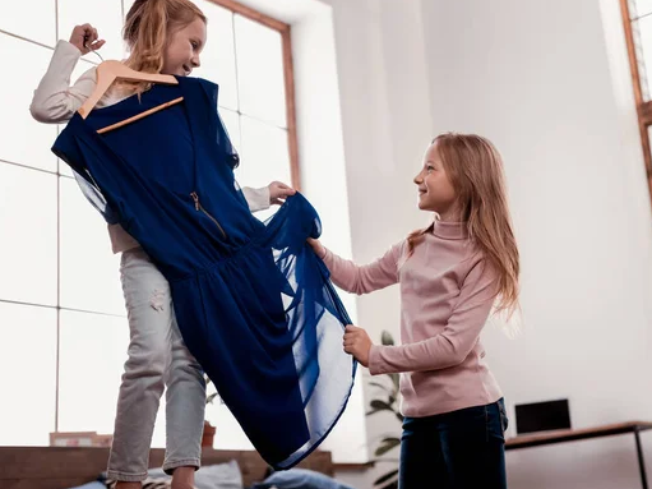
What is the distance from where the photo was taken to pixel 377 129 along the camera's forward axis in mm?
5744

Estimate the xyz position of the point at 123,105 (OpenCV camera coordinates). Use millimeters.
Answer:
(-446, -306, 2153)

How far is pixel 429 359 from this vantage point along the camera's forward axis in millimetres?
2195

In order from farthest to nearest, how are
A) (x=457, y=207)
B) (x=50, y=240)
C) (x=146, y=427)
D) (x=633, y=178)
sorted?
(x=633, y=178) → (x=50, y=240) → (x=457, y=207) → (x=146, y=427)

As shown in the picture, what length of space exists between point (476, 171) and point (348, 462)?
3075 millimetres

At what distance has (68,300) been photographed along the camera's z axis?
4.30m

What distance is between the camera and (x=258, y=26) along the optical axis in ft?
18.7

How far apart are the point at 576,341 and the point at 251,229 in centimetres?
333

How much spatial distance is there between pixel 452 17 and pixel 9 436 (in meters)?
3.68

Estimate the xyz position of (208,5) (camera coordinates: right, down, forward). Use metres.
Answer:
(-0.65, -1.31, 5.40)

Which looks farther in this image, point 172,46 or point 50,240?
point 50,240

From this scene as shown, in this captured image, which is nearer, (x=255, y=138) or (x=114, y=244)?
(x=114, y=244)

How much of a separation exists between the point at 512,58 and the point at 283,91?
135 centimetres

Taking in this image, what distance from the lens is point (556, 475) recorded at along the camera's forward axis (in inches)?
200

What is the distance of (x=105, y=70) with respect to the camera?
2.15 meters

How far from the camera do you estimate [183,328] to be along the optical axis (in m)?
2.03

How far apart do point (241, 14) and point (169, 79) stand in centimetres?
355

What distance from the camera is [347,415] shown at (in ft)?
17.2

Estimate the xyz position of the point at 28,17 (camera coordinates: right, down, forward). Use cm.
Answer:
(-136, -104, 446)

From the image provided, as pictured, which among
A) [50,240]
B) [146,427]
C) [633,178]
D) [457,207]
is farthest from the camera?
[633,178]

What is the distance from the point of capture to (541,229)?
5.40m

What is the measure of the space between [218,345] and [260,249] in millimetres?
269

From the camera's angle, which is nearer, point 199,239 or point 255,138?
point 199,239
